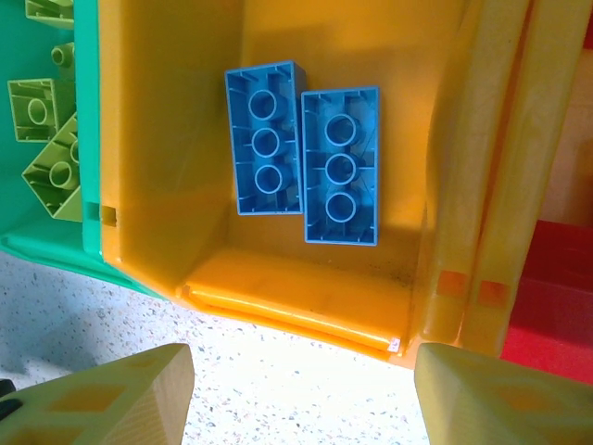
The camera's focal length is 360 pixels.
How much further from the lens than the point at (568,52) is the point at (276,260) (inches)? Roughly is fine.
Answer: 4 inches
Depth reading at the point at (369,113) (inches)? Roughly is fine.
Answer: 6 inches
Of the point at (213,171) and the point at (210,383), which has the smaller depth?
Answer: the point at (213,171)
Depth reading at the point at (91,261) (inches)? Roughly is fine.
Answer: 7 inches
Give me the direct distance from the point at (210,383) to the point at (279,58). I need it in inches. Roughly is fine.
Answer: 8 inches
the depth at the point at (279,58) (inches)? Roughly is fine.
Answer: 7 inches
Checking: how far is the point at (369,113) from the point at (91,261) (inches)? Roughly is fine.
Answer: 6 inches
